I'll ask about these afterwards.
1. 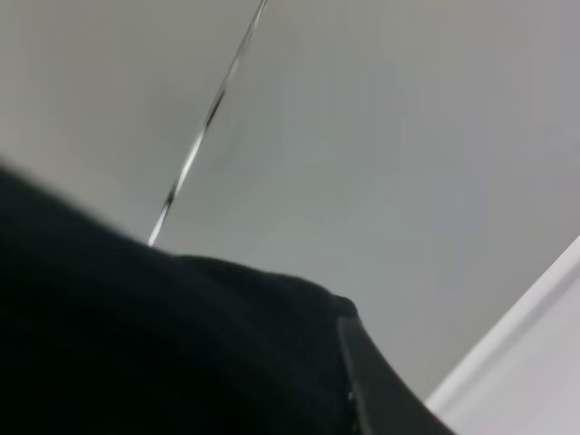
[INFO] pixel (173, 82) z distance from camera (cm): 53.4
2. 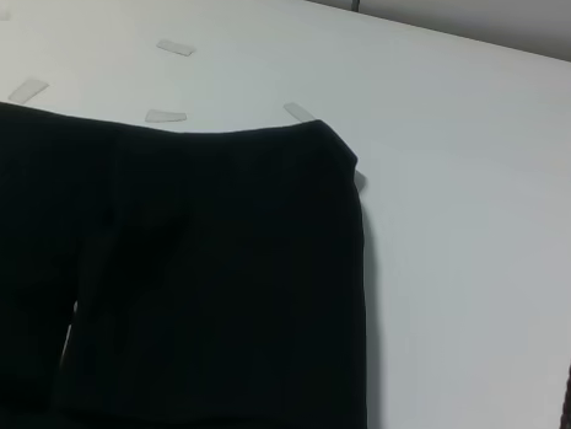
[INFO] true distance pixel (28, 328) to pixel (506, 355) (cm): 27.2
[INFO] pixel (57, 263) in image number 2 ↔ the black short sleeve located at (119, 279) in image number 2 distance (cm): 4.0
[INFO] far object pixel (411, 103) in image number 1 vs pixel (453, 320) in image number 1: pixel (453, 320) in image number 1
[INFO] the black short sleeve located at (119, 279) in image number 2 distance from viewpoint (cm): 40.8
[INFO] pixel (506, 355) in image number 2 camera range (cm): 44.8
